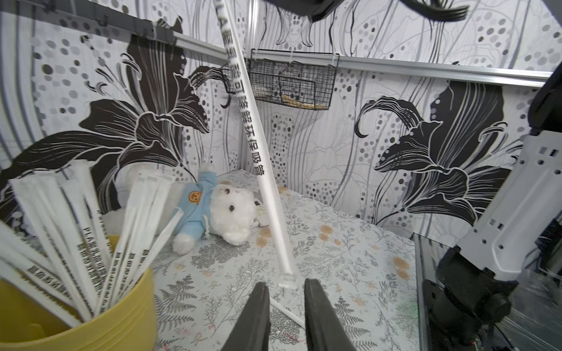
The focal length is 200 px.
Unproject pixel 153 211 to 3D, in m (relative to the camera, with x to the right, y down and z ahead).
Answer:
(-0.146, 0.036, 0.219)

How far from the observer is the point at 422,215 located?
2.072 ft

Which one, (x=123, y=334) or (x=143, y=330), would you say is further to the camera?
(x=143, y=330)

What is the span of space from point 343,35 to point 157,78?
22.42 inches

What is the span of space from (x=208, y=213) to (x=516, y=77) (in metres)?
0.75

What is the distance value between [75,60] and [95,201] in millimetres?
380

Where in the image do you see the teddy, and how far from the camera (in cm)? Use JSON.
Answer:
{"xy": [224, 209], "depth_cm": 44.9}

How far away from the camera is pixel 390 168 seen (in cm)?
64.7

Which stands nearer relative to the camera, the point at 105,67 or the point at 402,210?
the point at 105,67

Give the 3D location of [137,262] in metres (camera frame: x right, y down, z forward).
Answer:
(-0.158, 0.086, 0.212)

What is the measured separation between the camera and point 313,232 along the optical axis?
57.5 centimetres

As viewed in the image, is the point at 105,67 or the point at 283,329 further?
the point at 105,67

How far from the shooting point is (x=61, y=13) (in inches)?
14.82

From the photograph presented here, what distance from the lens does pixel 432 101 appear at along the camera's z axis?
55.4cm

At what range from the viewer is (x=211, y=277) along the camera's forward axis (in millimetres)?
387

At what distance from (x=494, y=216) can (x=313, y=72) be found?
0.59 meters

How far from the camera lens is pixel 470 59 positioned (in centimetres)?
49.8

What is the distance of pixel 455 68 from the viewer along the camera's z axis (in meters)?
0.49
